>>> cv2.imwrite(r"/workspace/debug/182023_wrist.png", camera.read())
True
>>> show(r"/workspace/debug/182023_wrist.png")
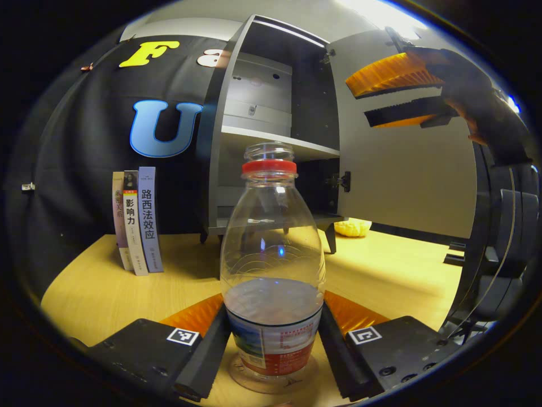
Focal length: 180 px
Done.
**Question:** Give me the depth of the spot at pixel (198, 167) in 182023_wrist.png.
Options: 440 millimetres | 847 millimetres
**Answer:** 440 millimetres

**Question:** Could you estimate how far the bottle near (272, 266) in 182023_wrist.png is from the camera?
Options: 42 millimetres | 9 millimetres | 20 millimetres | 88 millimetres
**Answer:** 88 millimetres

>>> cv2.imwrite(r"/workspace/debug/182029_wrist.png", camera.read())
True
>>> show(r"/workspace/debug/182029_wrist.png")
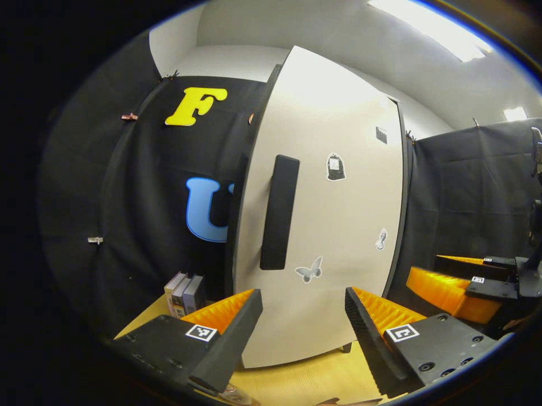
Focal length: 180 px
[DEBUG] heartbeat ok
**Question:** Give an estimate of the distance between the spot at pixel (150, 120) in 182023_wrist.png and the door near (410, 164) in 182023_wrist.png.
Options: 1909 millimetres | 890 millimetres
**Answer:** 890 millimetres

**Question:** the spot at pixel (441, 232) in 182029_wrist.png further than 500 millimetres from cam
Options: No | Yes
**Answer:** Yes

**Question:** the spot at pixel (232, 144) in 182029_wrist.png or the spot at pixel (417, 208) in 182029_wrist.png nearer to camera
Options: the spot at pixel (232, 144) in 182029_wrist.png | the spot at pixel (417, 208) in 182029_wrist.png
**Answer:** the spot at pixel (232, 144) in 182029_wrist.png

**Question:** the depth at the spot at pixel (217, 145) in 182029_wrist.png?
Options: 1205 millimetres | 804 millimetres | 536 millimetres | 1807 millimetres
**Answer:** 804 millimetres

